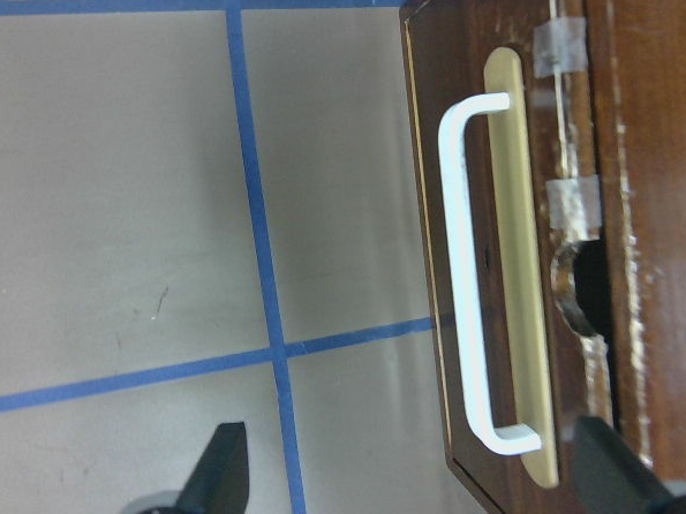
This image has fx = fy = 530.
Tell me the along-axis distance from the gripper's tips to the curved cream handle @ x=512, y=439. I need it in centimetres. ~8.2 centimeters
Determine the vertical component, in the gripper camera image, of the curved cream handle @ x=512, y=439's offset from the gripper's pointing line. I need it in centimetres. down by 4.4 centimeters
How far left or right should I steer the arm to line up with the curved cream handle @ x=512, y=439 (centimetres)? right by 5.5 centimeters
